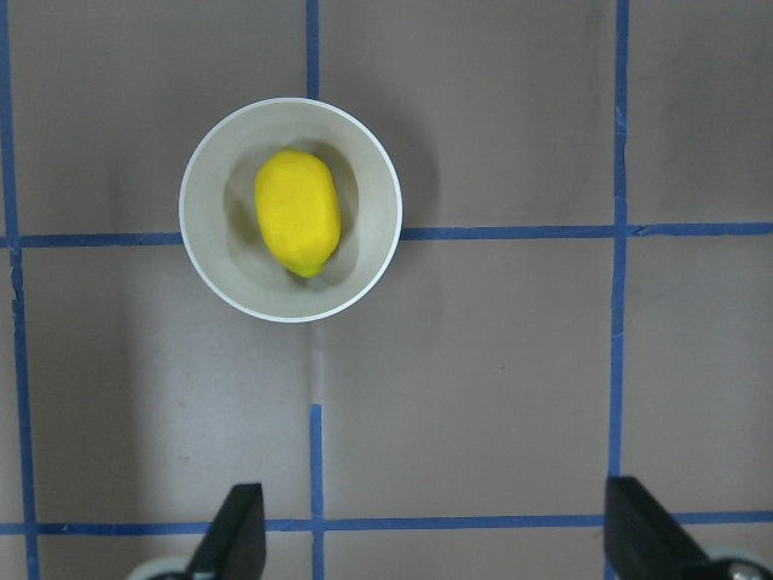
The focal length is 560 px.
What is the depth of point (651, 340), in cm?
45.8
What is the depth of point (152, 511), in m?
0.468
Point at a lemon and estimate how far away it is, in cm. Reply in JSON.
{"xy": [296, 199], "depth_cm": 39.2}
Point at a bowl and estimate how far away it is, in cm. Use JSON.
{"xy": [226, 250], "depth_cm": 41.9}
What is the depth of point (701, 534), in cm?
47.1
